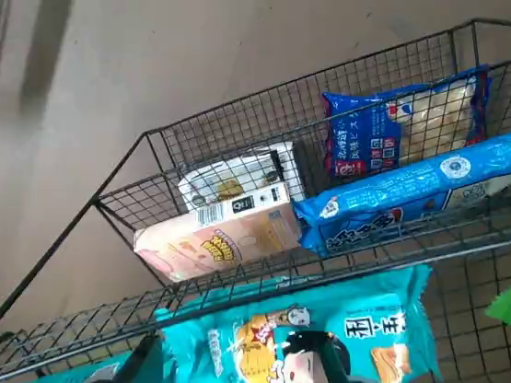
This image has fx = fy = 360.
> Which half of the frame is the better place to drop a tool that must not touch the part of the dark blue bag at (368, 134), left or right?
Left
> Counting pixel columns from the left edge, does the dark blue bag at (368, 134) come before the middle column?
No
